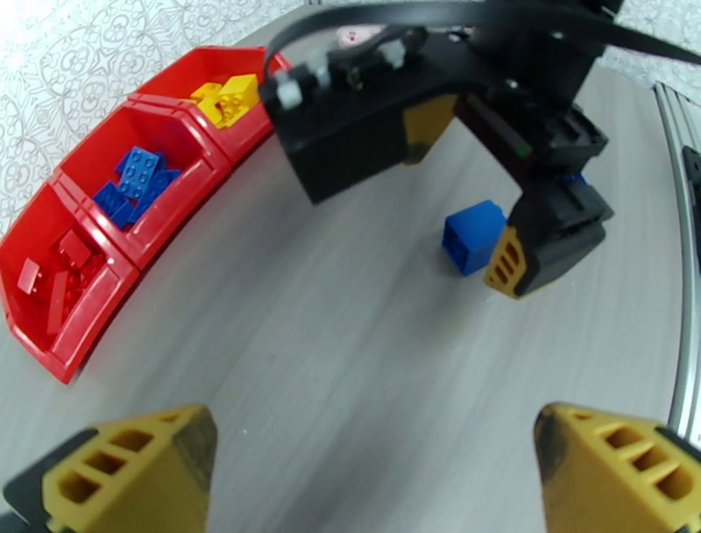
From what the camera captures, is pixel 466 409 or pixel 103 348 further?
pixel 103 348

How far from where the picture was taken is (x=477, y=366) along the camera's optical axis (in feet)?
0.70

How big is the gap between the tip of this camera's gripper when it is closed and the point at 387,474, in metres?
0.12

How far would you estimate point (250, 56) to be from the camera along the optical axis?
33.5cm

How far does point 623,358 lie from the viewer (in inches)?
7.96

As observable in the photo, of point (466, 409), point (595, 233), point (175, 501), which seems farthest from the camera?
point (466, 409)

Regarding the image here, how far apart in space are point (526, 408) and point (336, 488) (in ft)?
0.41

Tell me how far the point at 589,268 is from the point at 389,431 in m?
0.19

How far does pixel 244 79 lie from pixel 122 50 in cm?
26.1

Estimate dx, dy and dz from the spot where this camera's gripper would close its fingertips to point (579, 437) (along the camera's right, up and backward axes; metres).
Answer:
(0.048, 0.005, 0.023)

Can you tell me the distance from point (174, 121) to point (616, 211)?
0.41m

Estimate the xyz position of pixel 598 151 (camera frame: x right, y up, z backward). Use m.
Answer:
(0.100, 0.045, -0.129)

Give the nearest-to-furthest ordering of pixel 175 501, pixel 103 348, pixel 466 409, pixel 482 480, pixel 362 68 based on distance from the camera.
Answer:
pixel 175 501, pixel 362 68, pixel 482 480, pixel 466 409, pixel 103 348

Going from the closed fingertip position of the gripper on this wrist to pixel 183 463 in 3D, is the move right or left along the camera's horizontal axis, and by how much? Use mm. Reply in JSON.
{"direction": "left", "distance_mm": 48}

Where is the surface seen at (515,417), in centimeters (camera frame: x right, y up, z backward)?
(9.1, -9.9, -19.4)

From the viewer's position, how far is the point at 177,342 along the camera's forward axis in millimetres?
238

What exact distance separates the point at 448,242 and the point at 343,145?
6.49 inches

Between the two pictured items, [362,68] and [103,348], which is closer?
[362,68]

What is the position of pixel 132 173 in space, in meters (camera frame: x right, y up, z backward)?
(-0.227, 0.079, -0.291)

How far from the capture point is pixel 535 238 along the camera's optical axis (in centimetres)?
13.0

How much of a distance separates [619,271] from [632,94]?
1.167ft

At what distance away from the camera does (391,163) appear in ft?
0.42

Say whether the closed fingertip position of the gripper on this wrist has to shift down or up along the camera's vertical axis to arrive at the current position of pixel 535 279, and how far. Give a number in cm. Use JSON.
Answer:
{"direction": "up", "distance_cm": 3.8}

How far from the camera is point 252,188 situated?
316 mm

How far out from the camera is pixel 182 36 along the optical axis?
45.9 cm

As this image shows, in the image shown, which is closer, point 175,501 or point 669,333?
point 175,501

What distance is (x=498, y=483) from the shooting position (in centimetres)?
17.2
